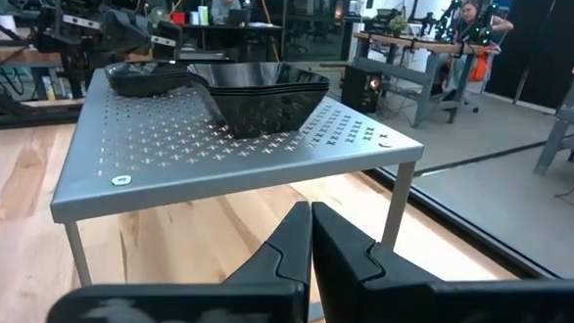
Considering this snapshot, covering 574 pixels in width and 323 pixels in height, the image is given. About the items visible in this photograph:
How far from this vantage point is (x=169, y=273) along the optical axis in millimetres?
307

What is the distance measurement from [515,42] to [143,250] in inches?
219.33

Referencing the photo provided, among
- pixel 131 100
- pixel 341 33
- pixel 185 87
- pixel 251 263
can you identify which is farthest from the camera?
pixel 341 33

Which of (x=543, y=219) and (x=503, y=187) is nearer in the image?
(x=543, y=219)

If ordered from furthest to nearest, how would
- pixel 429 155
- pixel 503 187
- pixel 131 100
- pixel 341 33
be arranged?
pixel 341 33 > pixel 429 155 > pixel 503 187 > pixel 131 100

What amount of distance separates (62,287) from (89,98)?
0.170 meters

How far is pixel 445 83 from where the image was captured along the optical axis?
3492mm

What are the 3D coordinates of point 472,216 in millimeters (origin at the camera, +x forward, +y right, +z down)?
(1944, 1141, 340)

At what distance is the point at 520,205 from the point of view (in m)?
2.109

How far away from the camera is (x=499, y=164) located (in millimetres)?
2674

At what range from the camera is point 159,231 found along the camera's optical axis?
36.2 centimetres

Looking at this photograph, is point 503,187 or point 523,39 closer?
point 503,187

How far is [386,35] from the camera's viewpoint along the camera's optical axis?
356.3 cm

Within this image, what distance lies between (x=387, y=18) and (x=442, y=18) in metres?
0.600

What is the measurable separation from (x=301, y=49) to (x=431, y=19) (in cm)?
232.6

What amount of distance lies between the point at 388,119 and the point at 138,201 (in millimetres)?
3627

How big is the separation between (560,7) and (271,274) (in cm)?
550.1

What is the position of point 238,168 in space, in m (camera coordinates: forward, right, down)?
(0.182, -0.028, 0.004)

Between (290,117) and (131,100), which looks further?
(131,100)

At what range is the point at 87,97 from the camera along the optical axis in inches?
11.03

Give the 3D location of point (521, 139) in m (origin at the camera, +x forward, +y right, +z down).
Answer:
(3.254, 2.419, -0.228)

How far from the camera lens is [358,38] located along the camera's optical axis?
12.525 feet

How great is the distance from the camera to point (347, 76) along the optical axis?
3804mm
